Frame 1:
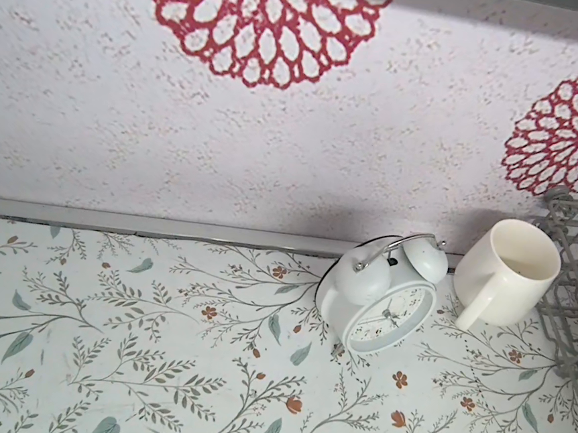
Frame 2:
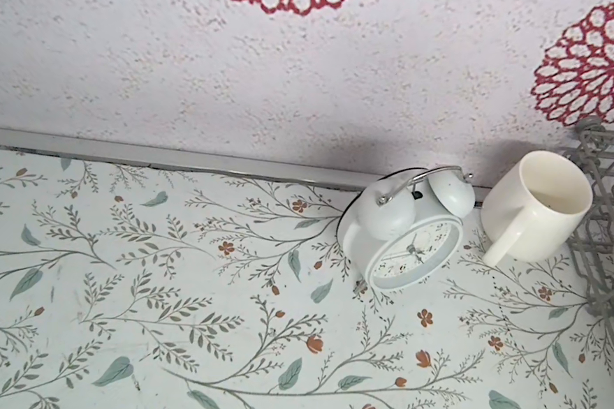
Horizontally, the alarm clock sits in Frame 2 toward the right.
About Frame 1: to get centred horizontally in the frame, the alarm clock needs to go left.
